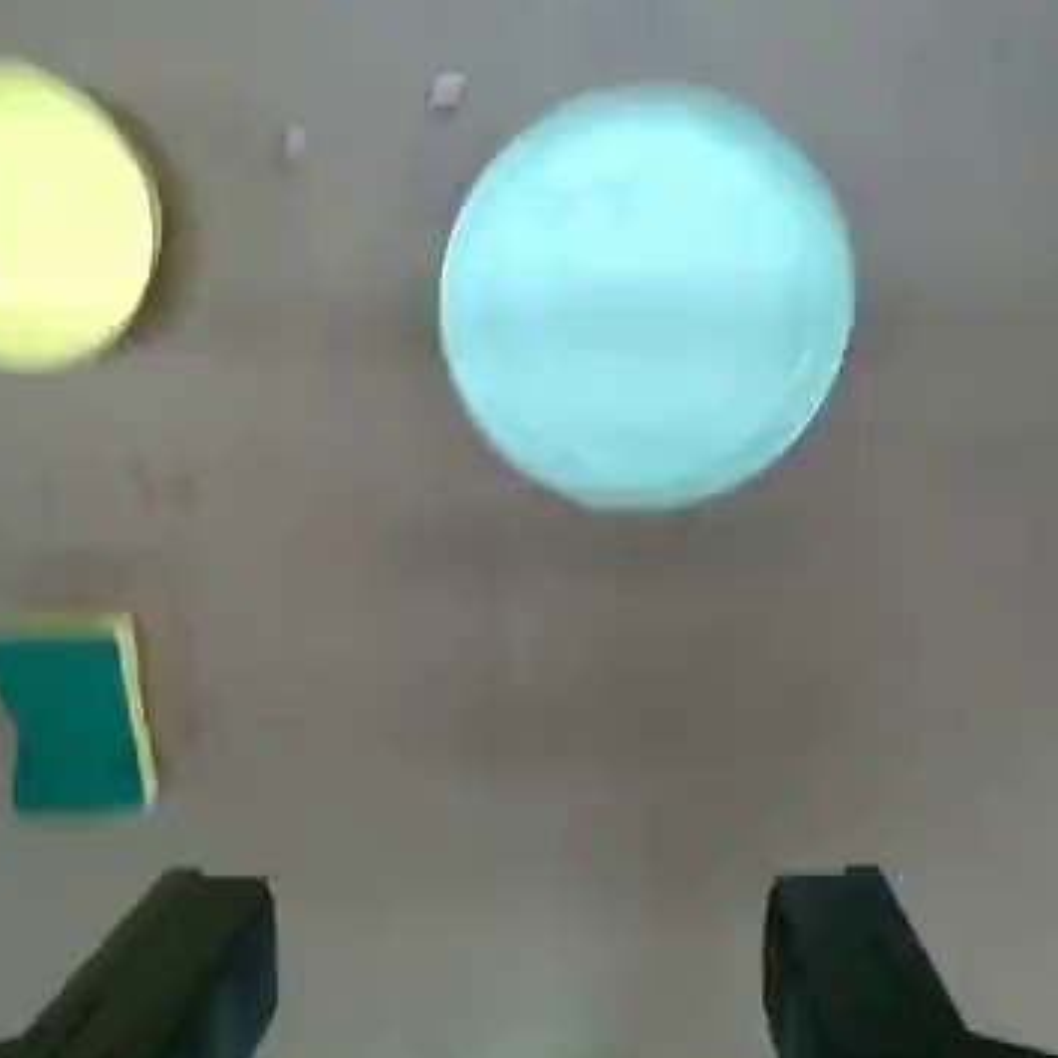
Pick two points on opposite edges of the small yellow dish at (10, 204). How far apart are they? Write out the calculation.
True span ≈ 12.6 cm
Opposite edges: (11, 61), (11, 369)
Apparent span = 369 - 61 = 308 px
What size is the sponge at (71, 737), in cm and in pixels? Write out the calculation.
True span ≈ 10.4 cm
Opposite edges: (53, 616), (82, 811)
Apparent span = √((82 - 53)² + (811 - 616)²) = 197 px
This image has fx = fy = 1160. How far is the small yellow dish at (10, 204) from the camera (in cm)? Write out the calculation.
Depth = focal length × true span / apparent span = 1160 × 12.6 / 308 = 47.5 cm
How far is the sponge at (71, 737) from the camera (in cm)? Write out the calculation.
Depth = focal length × true span / apparent span = 1160 × 10.4 / 197 = 61.2 cm
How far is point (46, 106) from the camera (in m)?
0.483
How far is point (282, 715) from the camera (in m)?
0.607
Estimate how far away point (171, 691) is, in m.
0.601
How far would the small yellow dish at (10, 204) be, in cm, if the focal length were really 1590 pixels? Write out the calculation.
Depth = focal length × true span / apparent span = 1590 × 12.6 / 308 = 65.0 cm
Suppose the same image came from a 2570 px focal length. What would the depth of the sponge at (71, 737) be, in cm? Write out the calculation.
Depth = focal length × true span / apparent span = 2570 × 10.4 / 197 = 135.7 cm
